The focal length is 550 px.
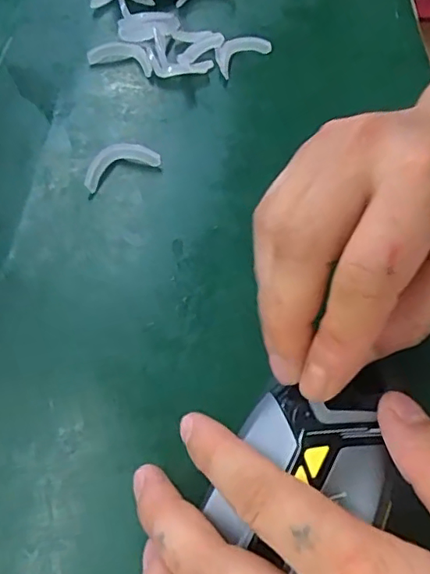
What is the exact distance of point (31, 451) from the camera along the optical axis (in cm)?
24.0

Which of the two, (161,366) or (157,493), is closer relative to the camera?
(157,493)

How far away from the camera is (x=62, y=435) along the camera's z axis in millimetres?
243

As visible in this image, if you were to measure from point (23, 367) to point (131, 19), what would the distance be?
0.877 feet

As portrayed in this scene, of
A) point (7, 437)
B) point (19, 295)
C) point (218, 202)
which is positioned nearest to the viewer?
point (7, 437)

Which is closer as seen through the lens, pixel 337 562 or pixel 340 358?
pixel 337 562

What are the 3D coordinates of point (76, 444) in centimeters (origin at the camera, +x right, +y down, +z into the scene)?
(-6.0, 6.9, 24.1)

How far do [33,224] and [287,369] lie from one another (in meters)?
0.170

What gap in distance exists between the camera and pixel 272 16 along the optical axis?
0.416 metres

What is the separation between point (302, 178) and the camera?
220mm

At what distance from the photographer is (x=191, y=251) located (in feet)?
0.975

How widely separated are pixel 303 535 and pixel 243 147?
9.18 inches

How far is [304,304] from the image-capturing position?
0.202 m

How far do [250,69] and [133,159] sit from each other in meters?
0.119

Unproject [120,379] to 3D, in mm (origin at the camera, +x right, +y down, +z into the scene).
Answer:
(-44, 43, 257)

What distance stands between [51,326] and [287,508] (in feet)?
0.489

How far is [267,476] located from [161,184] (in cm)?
18.8

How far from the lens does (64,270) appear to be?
0.944ft

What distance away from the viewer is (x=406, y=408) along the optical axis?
20.5cm

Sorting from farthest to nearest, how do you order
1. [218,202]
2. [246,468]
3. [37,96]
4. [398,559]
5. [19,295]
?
[37,96] → [218,202] → [19,295] → [246,468] → [398,559]

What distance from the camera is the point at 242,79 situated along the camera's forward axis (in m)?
0.373

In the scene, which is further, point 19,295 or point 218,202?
point 218,202

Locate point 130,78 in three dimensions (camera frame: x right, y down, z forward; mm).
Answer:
(-57, -141, 369)
